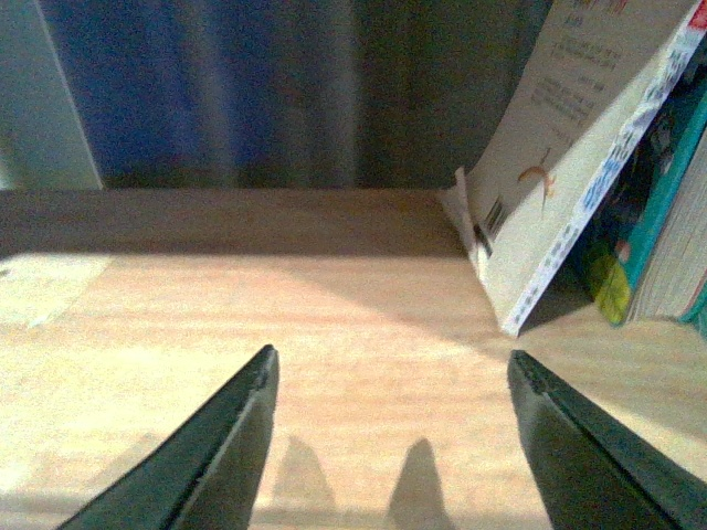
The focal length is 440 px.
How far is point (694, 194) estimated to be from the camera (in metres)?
0.19

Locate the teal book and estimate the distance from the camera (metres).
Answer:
(658, 221), 0.200 metres

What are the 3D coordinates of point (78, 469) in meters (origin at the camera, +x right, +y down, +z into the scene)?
(-0.107, 0.077, 0.170)

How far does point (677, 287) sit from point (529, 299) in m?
0.08

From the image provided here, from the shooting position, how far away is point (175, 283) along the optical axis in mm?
284

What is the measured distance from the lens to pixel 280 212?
0.39 m

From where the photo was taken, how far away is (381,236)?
1.102ft

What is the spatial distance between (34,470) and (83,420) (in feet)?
0.08

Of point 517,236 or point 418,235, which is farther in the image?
point 418,235

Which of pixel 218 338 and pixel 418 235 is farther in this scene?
pixel 418 235

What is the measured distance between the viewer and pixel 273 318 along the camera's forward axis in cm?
24.9

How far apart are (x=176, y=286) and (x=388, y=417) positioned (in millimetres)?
166

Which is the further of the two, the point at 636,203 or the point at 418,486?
the point at 636,203

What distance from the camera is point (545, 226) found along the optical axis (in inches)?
8.34

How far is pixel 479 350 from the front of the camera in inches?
8.77

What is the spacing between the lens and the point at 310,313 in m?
0.25

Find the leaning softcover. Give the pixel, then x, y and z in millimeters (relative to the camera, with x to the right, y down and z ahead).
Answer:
(552,166), at (99, -52, 217)

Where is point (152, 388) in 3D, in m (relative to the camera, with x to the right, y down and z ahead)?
(-0.094, 0.055, 0.205)

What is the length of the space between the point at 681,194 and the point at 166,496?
8.86 inches
